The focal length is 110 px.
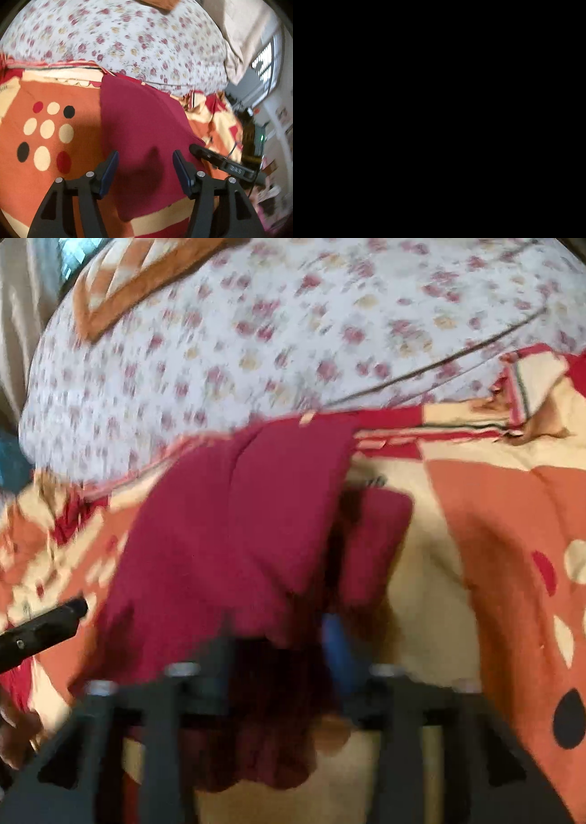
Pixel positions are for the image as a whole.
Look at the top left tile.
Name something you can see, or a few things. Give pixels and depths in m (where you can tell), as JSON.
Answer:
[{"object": "maroon cloth", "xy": [144, 117]}, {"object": "floral sheet", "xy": [117, 35], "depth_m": 0.264}, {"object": "orange patterned blanket", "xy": [55, 88], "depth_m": 0.196}]

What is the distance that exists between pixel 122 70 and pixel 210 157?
33.8 cm

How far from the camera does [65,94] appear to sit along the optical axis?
20.2 centimetres

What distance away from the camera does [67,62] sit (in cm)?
23.3

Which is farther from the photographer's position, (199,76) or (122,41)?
(199,76)

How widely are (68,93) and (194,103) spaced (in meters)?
0.49

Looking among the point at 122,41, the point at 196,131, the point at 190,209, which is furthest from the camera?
the point at 196,131

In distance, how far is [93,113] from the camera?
0.692 ft

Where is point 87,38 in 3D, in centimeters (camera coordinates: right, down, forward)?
(-17.4, -24.9, 22.7)

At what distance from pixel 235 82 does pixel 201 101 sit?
511 millimetres

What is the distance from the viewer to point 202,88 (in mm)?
543

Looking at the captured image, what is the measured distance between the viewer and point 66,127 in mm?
159

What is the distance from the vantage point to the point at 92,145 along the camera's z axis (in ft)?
0.55

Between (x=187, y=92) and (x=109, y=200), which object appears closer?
(x=109, y=200)

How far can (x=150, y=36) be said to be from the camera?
0.32m

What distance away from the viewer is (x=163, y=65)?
39.0 centimetres

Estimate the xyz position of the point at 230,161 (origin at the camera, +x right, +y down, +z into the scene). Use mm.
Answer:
(130, 60, 131)

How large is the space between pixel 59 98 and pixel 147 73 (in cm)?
29.6
